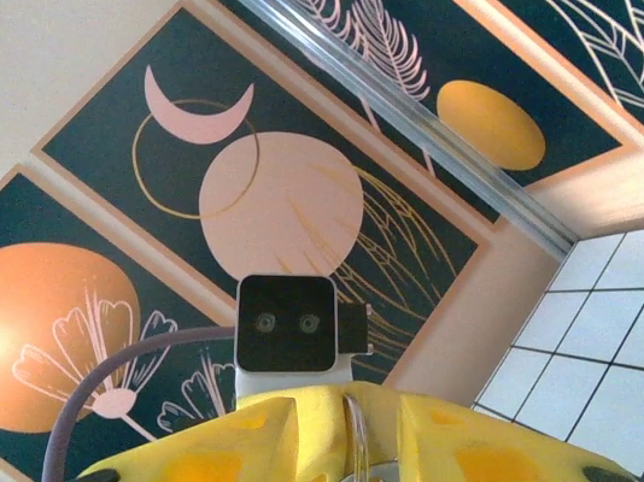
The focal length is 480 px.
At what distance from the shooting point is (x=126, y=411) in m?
0.672

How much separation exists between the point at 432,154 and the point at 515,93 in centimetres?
19.9

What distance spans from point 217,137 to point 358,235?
0.869 ft

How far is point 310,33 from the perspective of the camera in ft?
2.479

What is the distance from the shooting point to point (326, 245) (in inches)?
29.18

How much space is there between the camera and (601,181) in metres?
0.620

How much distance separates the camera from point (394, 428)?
4.17 inches

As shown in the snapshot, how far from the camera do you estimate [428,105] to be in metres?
0.740

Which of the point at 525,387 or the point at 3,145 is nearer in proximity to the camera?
the point at 525,387

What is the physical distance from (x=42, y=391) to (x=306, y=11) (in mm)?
675

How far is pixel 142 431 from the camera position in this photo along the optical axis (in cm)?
67.1

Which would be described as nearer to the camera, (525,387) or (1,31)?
(525,387)

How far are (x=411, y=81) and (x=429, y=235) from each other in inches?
9.48

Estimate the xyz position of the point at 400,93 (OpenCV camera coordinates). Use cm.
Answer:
(12.6, -23.5, 75.4)

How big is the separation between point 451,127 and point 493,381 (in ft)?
1.285

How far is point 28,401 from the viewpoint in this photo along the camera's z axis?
65.6 cm

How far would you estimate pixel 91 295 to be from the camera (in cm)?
68.5

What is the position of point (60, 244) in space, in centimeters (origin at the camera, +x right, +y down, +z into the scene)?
(-37.2, 0.4, 68.6)

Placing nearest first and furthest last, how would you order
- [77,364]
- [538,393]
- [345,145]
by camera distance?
[538,393] → [77,364] → [345,145]

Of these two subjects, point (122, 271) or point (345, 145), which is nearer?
point (122, 271)

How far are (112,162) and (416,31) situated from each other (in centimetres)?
46.9

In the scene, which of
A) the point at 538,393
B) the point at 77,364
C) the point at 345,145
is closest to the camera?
the point at 538,393

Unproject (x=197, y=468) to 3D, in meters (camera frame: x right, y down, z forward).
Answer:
(-0.018, 0.033, 0.070)
